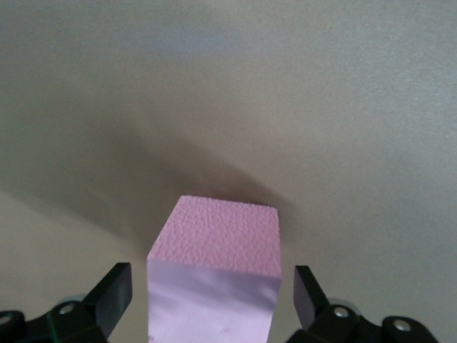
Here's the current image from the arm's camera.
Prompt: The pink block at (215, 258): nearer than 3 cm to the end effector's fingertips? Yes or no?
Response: No

